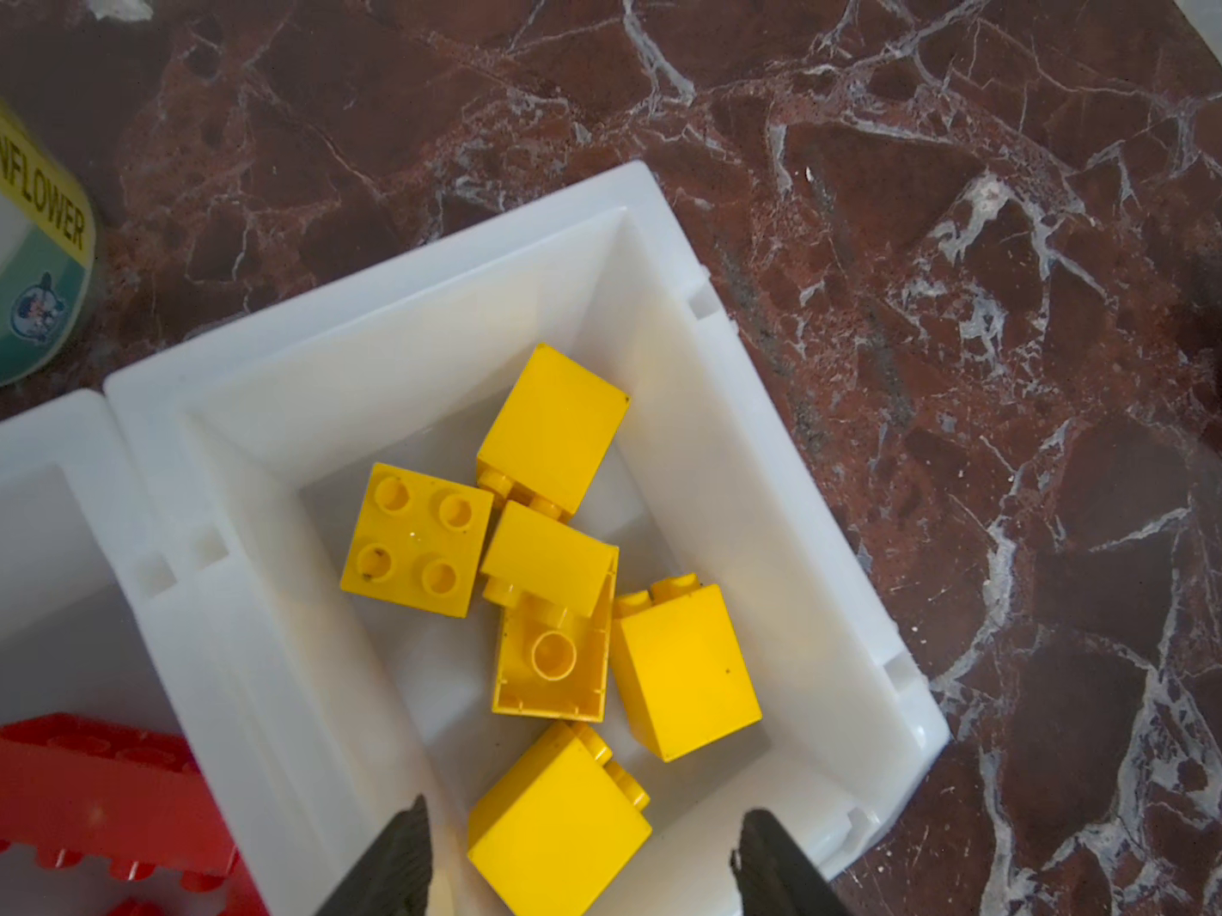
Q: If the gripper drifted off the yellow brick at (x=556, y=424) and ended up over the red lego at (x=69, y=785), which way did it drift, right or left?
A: left
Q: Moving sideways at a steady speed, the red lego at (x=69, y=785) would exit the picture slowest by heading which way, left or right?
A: right
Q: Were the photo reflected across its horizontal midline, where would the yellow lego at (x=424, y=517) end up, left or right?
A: left
